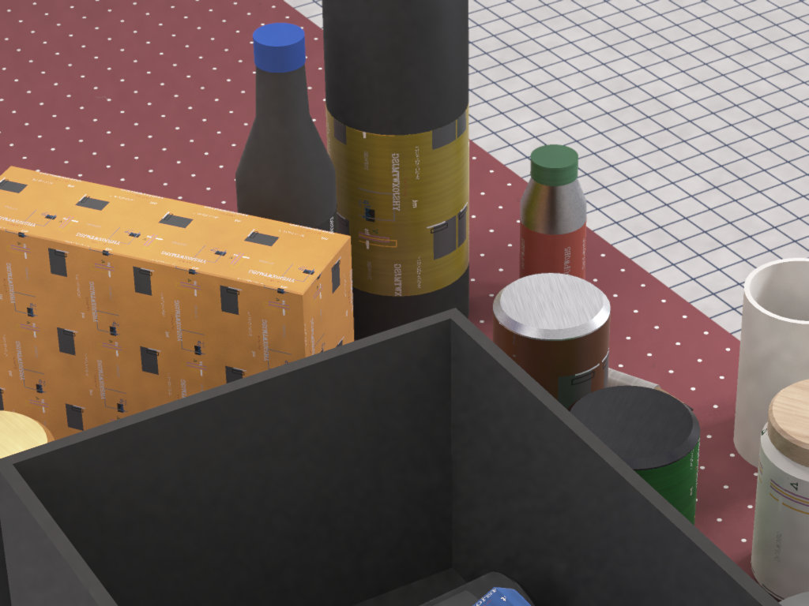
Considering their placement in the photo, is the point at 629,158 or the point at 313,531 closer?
the point at 313,531

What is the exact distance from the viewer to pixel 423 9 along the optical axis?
1.456 m

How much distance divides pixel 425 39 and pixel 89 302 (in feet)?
0.829

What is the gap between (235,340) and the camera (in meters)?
1.372

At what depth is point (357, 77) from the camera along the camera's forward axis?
1482 millimetres

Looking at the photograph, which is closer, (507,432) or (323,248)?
(507,432)

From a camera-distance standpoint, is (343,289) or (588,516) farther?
(343,289)

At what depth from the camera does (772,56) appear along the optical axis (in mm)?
3831

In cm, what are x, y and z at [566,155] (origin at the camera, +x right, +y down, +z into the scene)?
(10.2, -9.2, 156.2)

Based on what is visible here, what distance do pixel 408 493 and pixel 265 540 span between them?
86 millimetres

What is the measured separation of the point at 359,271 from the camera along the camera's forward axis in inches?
61.33

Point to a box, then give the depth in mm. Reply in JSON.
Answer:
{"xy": [151, 298], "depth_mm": 1380}

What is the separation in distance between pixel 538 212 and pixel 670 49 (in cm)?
233.9

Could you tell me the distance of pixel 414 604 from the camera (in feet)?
4.484

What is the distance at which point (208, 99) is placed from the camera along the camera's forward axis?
186.2cm

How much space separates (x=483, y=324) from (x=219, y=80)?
38.9 cm

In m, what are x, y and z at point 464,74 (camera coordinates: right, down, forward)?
(0.036, -0.138, 1.507)

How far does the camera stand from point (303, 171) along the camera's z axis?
4.816ft
